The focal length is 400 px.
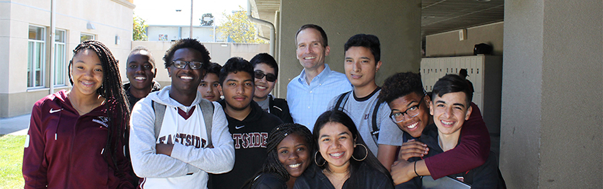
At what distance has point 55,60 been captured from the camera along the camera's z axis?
552 inches

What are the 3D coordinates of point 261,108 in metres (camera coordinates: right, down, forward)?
(-0.31, 0.11, 3.14)

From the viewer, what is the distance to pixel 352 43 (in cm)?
277

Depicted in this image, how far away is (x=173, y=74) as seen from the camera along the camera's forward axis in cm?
257

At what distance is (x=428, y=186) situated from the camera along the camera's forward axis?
223 cm

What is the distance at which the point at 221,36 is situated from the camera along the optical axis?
34719mm

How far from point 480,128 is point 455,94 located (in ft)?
0.74

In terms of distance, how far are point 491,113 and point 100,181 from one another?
10.4 meters

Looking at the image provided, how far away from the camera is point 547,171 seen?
266 cm

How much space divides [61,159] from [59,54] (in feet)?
46.1

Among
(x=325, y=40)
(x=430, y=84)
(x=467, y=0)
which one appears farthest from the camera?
(x=430, y=84)

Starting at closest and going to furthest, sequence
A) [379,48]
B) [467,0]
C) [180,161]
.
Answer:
[180,161]
[379,48]
[467,0]

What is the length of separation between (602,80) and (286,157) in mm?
2154

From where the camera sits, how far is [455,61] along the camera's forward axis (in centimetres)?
1174

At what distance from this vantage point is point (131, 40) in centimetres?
1972

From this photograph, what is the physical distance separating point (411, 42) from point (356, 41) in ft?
10.8

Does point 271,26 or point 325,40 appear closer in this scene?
point 325,40

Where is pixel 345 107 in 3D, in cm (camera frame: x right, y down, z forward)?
(30, 9, 272)

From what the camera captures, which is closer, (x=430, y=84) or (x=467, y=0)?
(x=467, y=0)

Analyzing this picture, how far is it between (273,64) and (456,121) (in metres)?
1.83

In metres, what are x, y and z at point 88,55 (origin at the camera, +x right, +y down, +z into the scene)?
(-1.31, -0.24, 2.48)

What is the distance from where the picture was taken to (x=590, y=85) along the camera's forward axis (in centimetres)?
267

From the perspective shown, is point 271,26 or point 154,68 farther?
point 271,26
